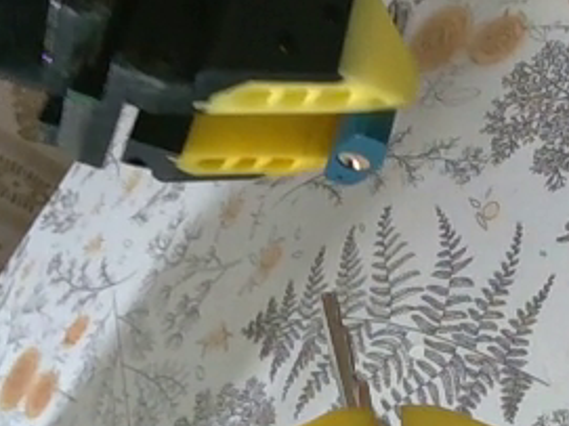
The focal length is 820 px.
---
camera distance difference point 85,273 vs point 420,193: 20.5 cm
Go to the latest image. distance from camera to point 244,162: 27.2 cm
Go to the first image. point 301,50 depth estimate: 21.4 cm
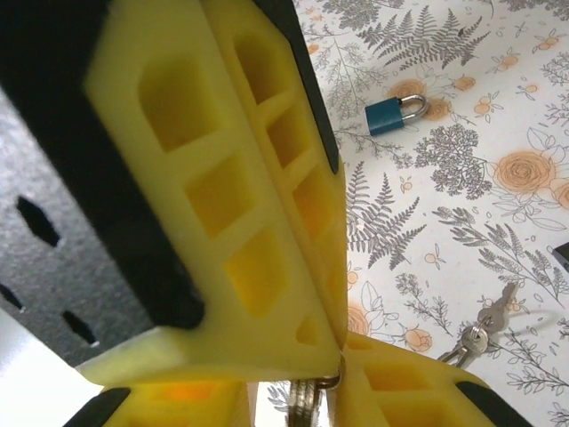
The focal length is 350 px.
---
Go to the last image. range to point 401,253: 29.5 cm
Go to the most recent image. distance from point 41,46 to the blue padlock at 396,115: 35.6 cm
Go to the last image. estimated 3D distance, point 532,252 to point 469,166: 8.9 cm
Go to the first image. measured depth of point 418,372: 28.8 cm
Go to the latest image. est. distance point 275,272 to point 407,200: 28.9 cm
